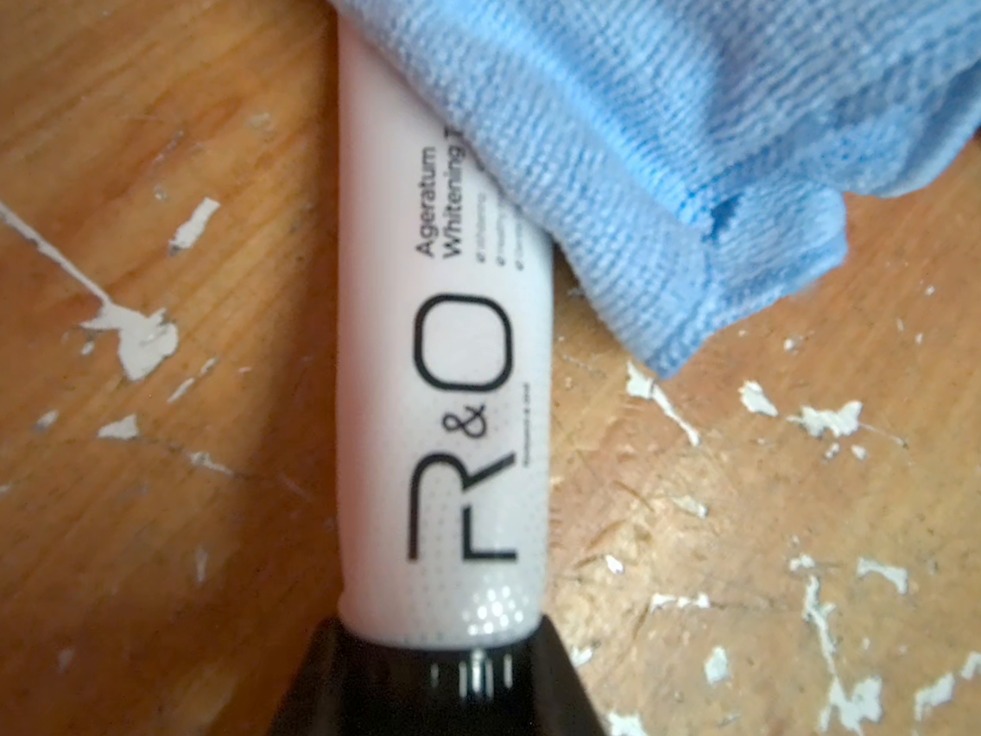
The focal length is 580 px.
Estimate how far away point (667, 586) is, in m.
0.11
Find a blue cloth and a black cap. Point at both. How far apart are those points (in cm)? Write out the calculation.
Blue cloth: pixel (675, 85), depth ≈ 9.2 cm
Black cap: pixel (439, 711), depth ≈ 7.5 cm
Offset across the image ≈ 9.1 cm
Depth offset = 9.2 - 7.5 = 1.7 cm
Total distance = √(offset across the image² + depth offset²) = √(9.1² + 1.7²) = 9.3 cm
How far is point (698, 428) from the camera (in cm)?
12.1
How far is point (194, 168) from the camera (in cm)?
10.2
